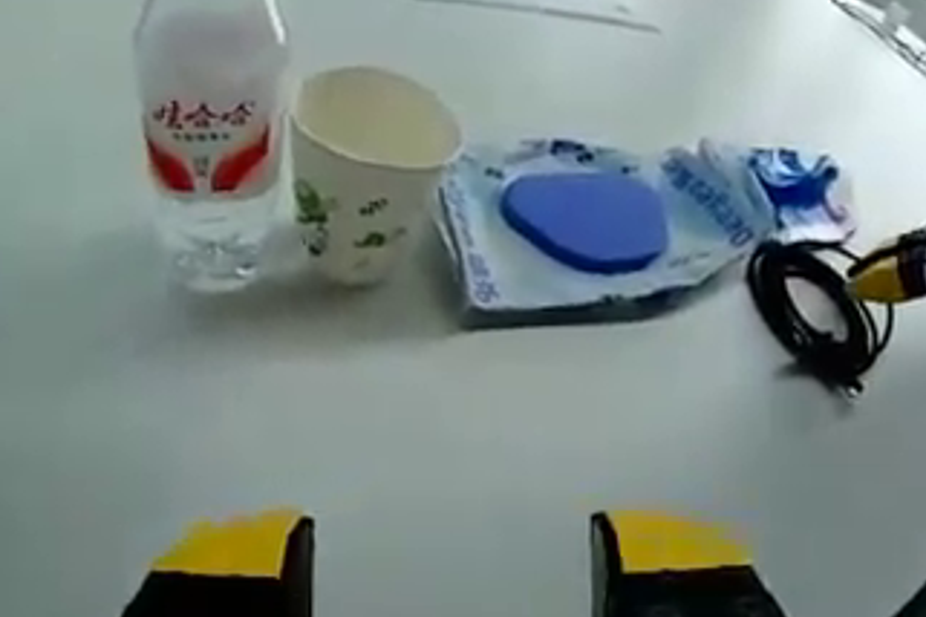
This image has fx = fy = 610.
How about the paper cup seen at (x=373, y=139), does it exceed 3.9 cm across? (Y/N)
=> Y
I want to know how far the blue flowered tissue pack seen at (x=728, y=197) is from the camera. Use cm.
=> The depth is 36.9 cm.
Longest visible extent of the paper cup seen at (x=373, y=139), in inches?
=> 3.8 in, roughly.
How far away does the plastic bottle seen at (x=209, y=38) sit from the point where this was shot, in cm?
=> Looks like 17.2 cm.
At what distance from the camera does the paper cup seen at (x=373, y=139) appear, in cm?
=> I'd say 27.3 cm.
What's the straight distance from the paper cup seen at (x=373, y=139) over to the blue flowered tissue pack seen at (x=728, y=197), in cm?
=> approx 23.6 cm
